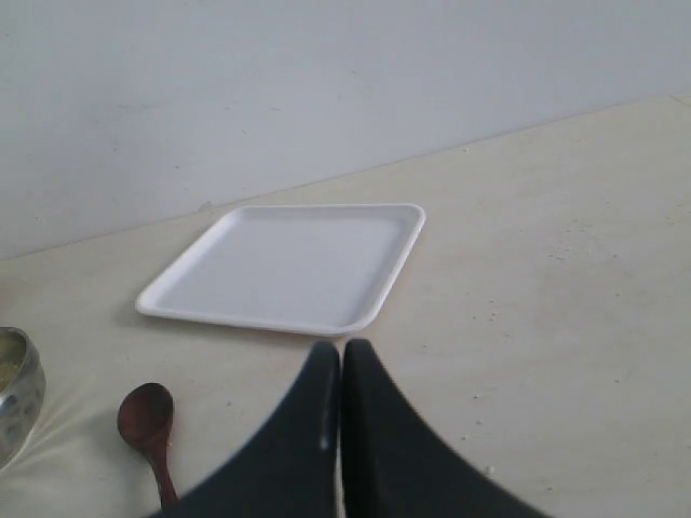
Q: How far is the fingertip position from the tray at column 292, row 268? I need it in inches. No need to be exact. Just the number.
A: 16
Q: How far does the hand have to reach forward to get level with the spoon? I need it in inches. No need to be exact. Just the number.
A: 8
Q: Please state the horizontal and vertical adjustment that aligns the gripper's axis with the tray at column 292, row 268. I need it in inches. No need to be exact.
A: 2 left, 6 down
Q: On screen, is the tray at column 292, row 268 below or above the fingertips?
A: above
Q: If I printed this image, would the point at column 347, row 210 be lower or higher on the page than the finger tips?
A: higher
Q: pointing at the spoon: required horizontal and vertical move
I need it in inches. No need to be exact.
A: 5 left, 7 down
